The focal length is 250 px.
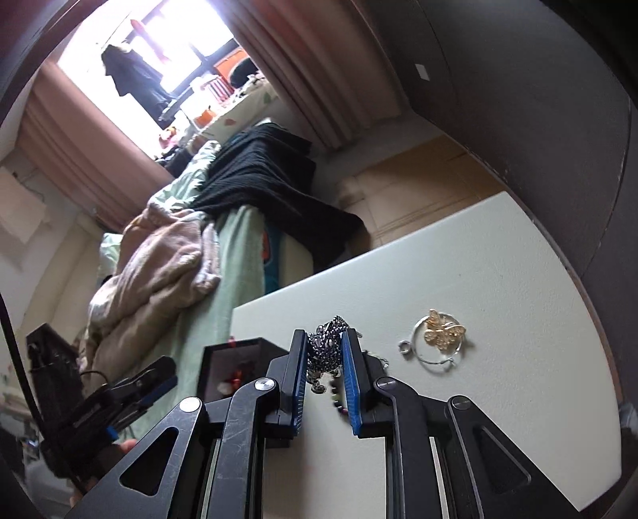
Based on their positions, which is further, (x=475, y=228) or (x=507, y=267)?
(x=475, y=228)

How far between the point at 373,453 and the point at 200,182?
112.1 centimetres

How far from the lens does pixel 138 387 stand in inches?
5.43

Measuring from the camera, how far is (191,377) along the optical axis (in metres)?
0.356

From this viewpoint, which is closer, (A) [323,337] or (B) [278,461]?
(A) [323,337]

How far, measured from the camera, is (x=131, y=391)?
0.130m

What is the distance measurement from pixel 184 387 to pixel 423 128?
1523 mm

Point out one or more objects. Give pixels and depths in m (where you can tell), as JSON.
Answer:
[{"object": "butterfly charm", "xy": [442, 332], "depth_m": 0.205}, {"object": "silver chain", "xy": [325, 347]}]

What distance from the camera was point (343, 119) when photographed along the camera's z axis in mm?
1257

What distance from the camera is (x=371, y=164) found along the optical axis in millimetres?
1184

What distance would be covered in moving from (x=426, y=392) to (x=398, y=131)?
1.453 m

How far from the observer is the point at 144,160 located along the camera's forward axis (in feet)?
4.223

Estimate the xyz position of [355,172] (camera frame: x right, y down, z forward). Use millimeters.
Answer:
(175, -541, 1222)

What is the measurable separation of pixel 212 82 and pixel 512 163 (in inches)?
89.37

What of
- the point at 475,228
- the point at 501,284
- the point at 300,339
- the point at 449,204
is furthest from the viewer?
the point at 449,204

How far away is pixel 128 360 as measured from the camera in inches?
19.18

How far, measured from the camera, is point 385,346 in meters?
0.232

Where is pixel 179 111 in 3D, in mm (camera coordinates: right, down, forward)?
(-1007, -1146, 1232)
